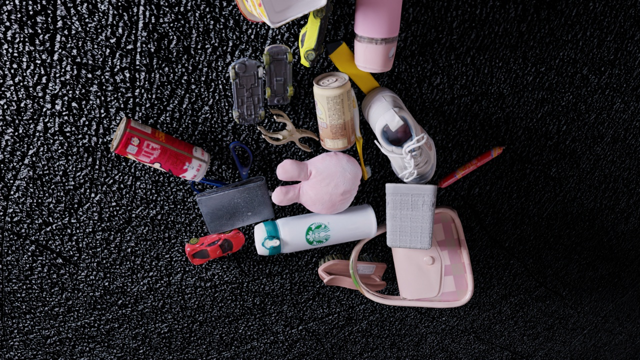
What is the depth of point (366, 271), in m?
0.914
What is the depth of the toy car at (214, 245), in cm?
83.0
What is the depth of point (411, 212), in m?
0.793
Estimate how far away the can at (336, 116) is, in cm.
72.9
